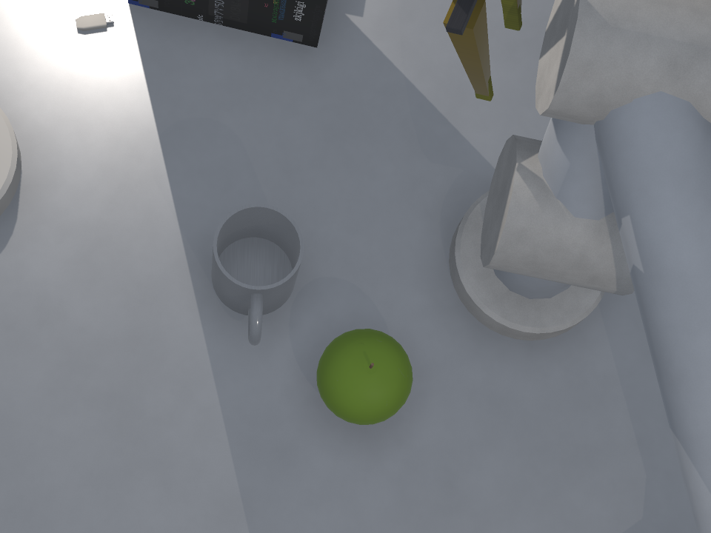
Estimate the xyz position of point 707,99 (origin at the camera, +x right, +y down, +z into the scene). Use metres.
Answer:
(0.242, -0.115, 0.844)

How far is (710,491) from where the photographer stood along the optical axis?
840 mm

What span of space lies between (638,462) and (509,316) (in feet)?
0.57

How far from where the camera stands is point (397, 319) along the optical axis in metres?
1.09

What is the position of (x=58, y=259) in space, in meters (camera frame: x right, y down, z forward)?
(-0.259, -0.006, 1.072)

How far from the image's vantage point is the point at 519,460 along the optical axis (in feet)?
3.52

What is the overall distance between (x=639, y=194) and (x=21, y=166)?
54.6 cm

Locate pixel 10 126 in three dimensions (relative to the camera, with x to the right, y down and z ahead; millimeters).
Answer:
(-299, -121, 1067)

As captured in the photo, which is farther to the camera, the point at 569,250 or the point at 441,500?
the point at 441,500

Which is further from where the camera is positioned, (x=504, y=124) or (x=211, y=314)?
(x=504, y=124)

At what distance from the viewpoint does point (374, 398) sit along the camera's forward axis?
3.285ft

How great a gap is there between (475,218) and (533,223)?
6.22 inches

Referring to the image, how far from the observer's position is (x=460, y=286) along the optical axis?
1.09 meters

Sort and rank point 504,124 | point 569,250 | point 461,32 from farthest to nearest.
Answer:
point 504,124 > point 569,250 > point 461,32

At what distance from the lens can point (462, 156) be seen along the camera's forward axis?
3.770 ft

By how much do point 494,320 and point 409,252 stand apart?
102 mm

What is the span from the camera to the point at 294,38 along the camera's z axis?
115.2 cm

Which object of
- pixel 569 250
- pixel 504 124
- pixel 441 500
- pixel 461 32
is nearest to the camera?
pixel 461 32

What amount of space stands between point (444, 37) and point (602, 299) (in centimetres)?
29.4

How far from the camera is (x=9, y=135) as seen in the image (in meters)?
1.06

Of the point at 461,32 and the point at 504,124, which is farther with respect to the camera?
the point at 504,124

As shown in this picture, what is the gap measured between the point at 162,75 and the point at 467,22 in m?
0.41

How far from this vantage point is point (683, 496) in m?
1.08
